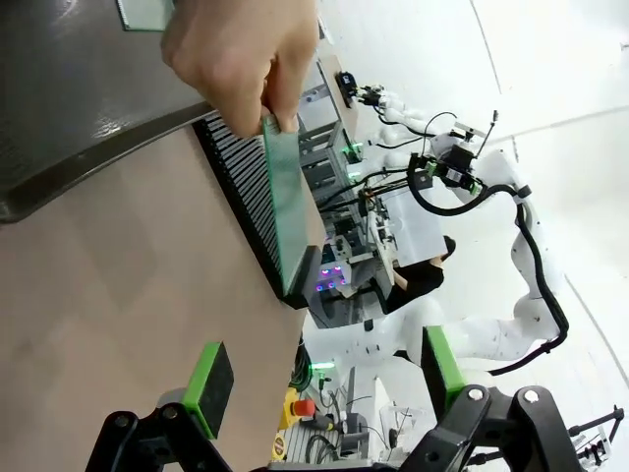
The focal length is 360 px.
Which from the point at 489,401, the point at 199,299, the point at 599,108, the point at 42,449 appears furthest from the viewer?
the point at 599,108

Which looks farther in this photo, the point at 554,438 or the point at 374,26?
the point at 374,26

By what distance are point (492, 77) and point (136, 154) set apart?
438.0 cm

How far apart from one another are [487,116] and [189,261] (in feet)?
14.46

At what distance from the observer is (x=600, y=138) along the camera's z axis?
11.796 ft

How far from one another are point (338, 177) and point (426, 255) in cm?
84.0

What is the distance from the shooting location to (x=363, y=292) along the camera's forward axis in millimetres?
3519

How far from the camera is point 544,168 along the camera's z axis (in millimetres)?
4040

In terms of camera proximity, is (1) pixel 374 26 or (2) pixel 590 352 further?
(1) pixel 374 26

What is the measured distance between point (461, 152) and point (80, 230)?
72.5 centimetres

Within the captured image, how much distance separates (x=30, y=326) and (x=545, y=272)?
95.2cm

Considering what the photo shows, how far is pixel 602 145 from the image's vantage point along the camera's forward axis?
3.64 m

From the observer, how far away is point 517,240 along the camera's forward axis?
841 mm

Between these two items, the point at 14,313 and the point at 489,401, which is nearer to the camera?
the point at 489,401

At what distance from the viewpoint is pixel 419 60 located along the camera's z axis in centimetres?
365.5

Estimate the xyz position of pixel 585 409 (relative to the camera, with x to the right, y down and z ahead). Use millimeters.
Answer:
(2347, 1456, 2189)

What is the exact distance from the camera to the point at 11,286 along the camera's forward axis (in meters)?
0.19

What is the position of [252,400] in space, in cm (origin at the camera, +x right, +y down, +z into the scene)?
(-8.4, 21.7, 44.8)

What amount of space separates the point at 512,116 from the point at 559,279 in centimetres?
388.8

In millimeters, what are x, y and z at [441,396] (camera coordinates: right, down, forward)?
(44, 53, 109)

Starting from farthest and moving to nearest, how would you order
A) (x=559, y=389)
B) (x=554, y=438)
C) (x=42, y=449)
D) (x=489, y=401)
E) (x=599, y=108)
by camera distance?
(x=599, y=108), (x=559, y=389), (x=42, y=449), (x=489, y=401), (x=554, y=438)

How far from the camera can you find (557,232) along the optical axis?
160.45 inches

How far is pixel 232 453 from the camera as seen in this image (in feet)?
1.21
